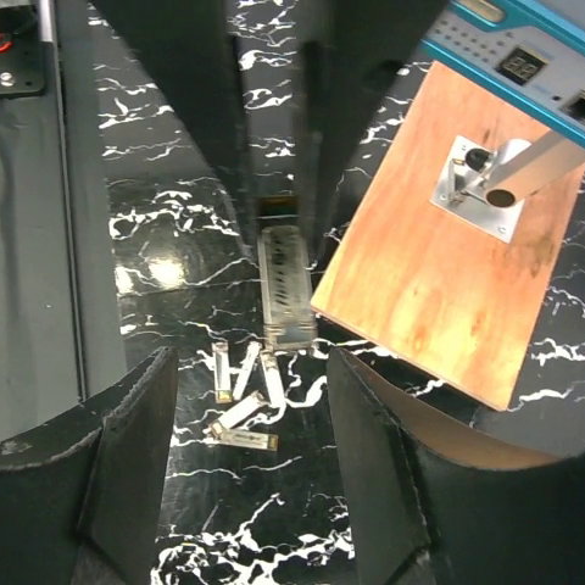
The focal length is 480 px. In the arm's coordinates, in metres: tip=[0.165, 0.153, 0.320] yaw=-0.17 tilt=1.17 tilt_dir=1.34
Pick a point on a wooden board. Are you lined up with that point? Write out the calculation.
Wooden board: pixel (435, 261)
Spot straight below the gripper: (205, 415)
Error right in the picture: about 0.238 m
Error up in the picture: about 0.158 m
Picture right, in the arm's axes = (cos(yaw), sin(yaw)) = (cos(-0.17), sin(-0.17)) = (0.986, -0.169)
Picture up, in the arm's axes = (-sin(yaw), cos(yaw)) = (0.169, 0.986)
Move = error right * picture right + error up * picture up = 0.238 * (0.986, -0.169) + 0.158 * (0.169, 0.986) = (0.261, 0.116) m
New position = tip + move = (0.165, 0.153) + (0.261, 0.116) = (0.426, 0.269) m
Length of the move = sqrt(0.261^2 + 0.116^2) = 0.286 m
Lined up (within 0.02 m)? 0.286 >= 0.02, so no
